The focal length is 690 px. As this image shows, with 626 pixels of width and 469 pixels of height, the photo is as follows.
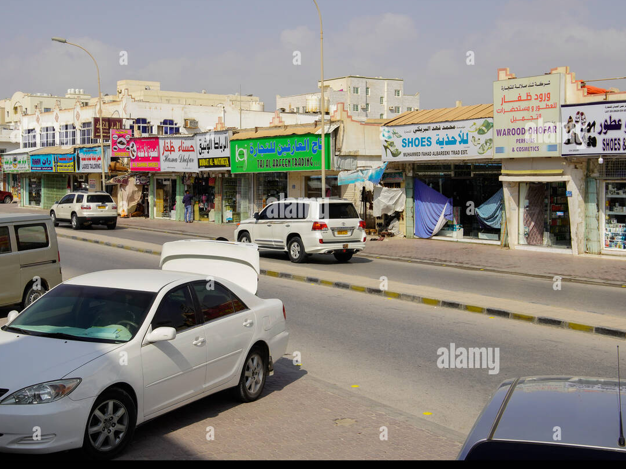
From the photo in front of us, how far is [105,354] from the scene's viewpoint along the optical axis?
19.1ft

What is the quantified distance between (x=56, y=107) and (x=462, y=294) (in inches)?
2363

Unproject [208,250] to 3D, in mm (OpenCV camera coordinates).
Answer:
(-1559, 247, 10272)

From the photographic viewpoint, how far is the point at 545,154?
2276 centimetres

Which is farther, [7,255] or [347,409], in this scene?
[7,255]

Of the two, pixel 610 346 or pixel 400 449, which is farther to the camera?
pixel 610 346

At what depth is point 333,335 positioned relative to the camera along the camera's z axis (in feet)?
36.3

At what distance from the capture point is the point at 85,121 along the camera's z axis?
187 feet

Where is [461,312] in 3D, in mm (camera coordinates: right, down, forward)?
(2816, 1486, 13110)

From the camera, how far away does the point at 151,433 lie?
257 inches

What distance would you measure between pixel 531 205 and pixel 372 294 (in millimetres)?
11486

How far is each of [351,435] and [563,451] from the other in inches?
149

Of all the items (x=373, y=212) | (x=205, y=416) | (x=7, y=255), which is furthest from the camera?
(x=373, y=212)

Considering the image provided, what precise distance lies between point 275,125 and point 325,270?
1799 centimetres

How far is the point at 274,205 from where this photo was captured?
2178 cm

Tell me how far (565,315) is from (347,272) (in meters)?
7.37

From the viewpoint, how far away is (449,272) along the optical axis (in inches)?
759

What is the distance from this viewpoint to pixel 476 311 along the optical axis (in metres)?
13.1

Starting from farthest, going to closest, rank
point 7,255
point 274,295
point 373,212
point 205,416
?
point 373,212 > point 274,295 > point 7,255 > point 205,416

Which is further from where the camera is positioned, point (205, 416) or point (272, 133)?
point (272, 133)

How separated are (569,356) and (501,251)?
14826 mm

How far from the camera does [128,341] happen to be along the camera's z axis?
6123 millimetres

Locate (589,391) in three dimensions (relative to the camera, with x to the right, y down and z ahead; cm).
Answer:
(148, 84, 371)
